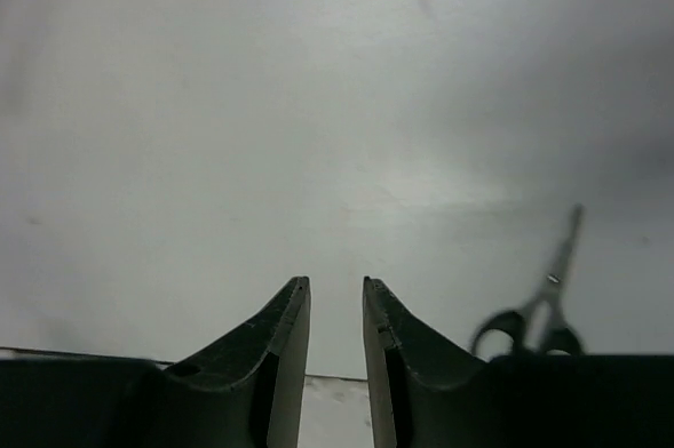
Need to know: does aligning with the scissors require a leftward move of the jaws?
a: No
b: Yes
a
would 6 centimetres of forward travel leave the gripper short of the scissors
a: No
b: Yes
a
